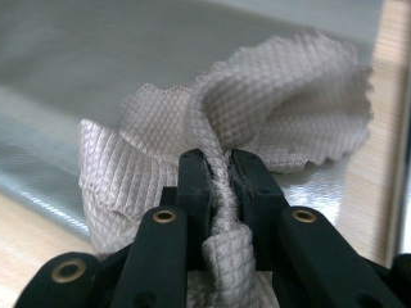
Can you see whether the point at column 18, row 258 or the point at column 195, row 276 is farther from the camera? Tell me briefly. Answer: Farther: the point at column 18, row 258
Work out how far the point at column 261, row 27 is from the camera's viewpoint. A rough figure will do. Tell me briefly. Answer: About 0.19 m from the camera.
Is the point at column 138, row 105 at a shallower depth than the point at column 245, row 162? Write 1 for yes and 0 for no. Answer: 0
